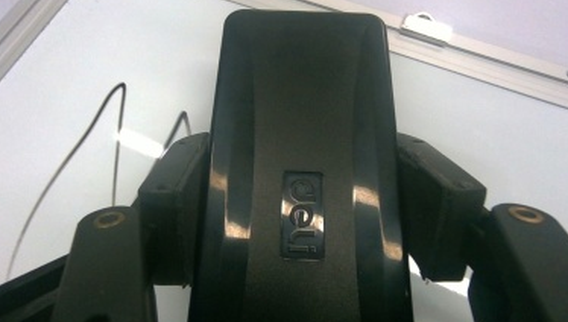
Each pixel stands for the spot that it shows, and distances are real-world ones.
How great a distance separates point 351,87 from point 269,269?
5.1 cm

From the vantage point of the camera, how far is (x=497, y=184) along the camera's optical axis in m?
0.117

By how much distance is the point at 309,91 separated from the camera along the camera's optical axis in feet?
0.288

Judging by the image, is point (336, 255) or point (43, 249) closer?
point (336, 255)

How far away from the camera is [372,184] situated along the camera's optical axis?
0.260 ft

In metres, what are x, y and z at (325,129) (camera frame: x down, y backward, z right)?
(-0.008, -0.084, 0.010)

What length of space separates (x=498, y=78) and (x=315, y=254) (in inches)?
4.28

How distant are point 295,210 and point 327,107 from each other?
0.028 metres

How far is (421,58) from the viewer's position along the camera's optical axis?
13.2 cm

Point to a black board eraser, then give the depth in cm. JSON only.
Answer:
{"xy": [301, 167], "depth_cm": 8.0}

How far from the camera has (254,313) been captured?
0.228ft

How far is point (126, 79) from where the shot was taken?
127mm

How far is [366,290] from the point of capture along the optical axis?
7.1 centimetres

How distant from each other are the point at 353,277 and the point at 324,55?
5.8 centimetres

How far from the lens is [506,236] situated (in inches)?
2.47

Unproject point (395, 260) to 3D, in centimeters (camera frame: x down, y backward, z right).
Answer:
(2.2, -7.4, 2.5)

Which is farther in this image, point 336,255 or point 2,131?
point 2,131
